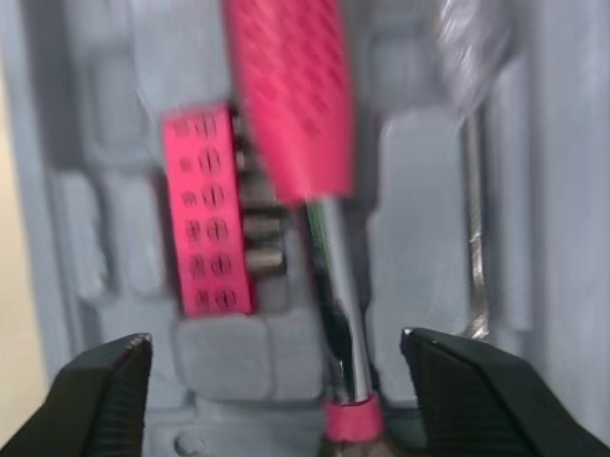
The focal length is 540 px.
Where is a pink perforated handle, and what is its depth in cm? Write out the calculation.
Position in the image: (285, 15)
Opposite edges: (240, 88), (348, 73)
Span in the image = √((348 - 240)² + (88 - 73)²) = 109 px
True span ≈ 2.4 cm
Distance = focal length × true span / span in the image = 540 × 2.4 / 109 = 11.9 cm
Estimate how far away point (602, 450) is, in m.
0.06
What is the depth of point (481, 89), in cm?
11.4
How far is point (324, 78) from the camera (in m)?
0.12
